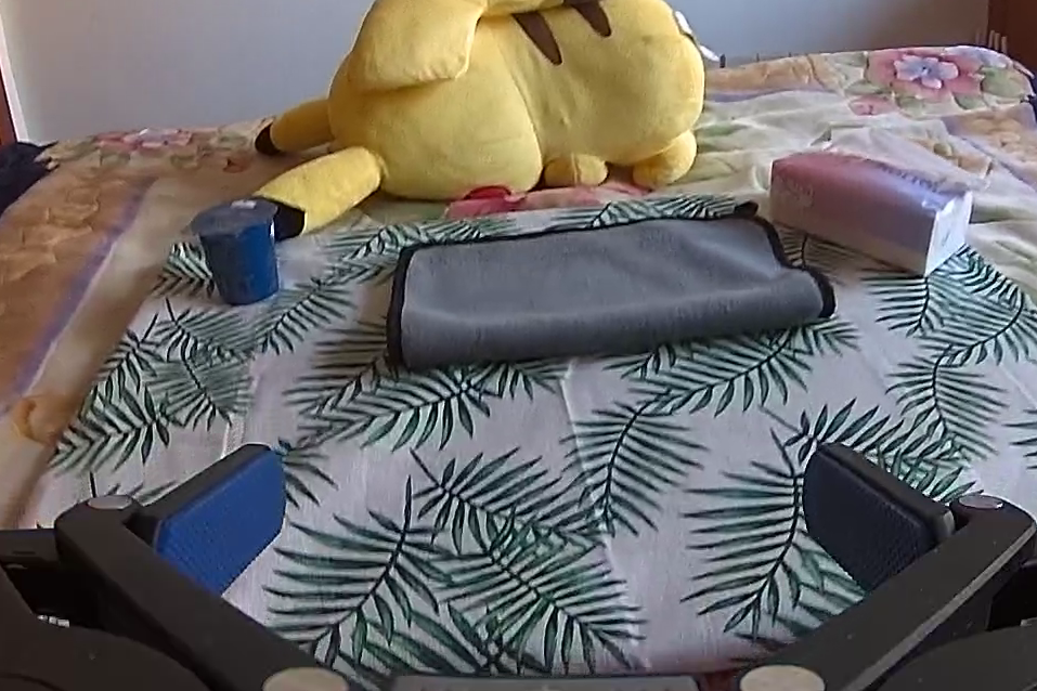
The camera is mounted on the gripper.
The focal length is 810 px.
Prompt: Would denying that the blue cup is to the left of the pink tissue pack be a mistake?
Response: yes

Prompt: If you extend the line from the pink tissue pack through the yellow plush toy beyond the yellow plush toy, does it keep heading right or left horizontally?
Response: left

Prompt: If you average the pixel positions of the blue cup and the yellow plush toy, is the result to the left or right of the yellow plush toy?
Response: left

